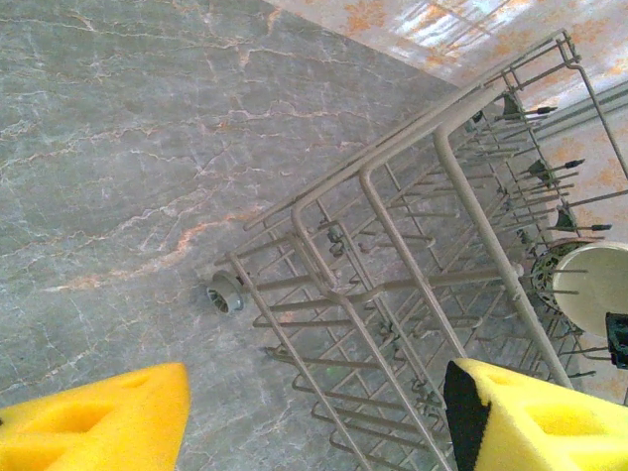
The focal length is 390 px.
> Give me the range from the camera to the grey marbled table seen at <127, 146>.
That's 309mm.
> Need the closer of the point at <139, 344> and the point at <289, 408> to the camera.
The point at <139, 344>, by the look of it.
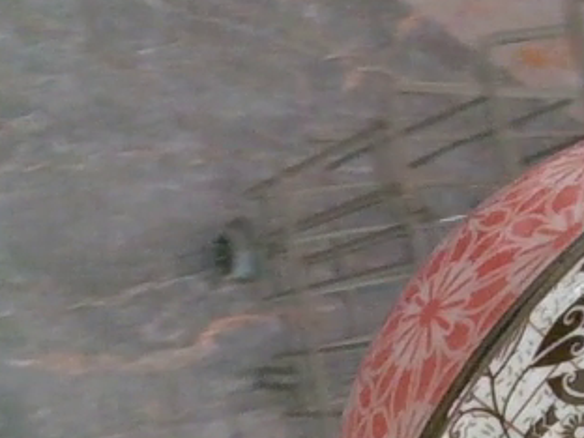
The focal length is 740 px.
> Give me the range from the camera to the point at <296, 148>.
That's 458mm.
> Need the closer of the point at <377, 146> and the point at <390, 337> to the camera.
The point at <390, 337>, by the look of it.
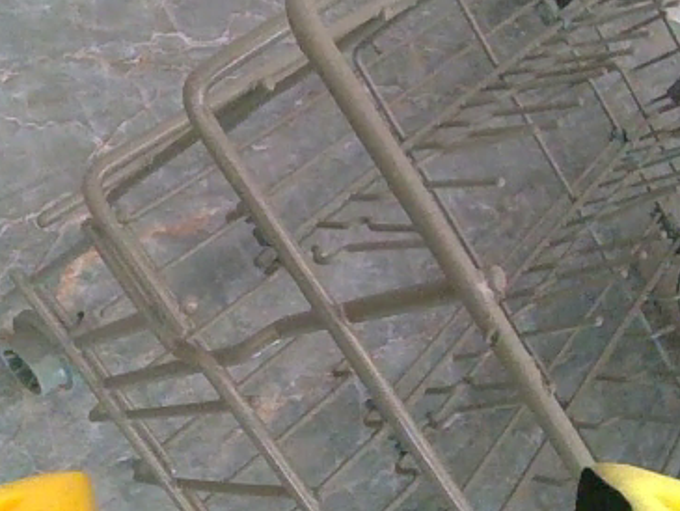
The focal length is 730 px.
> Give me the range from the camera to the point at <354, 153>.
That's 436mm.
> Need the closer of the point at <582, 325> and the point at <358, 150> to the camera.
The point at <358, 150>, by the look of it.
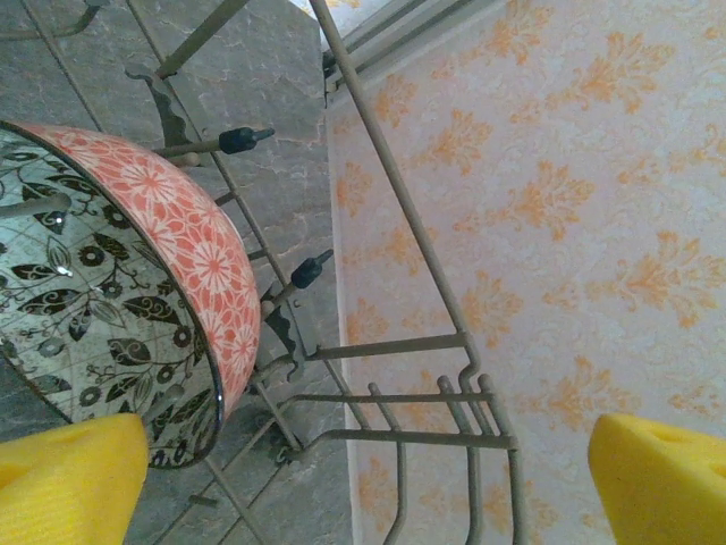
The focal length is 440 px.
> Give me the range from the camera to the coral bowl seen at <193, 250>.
That's 109mm.
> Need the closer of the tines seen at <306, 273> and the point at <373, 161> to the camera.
The tines seen at <306, 273>, by the look of it.
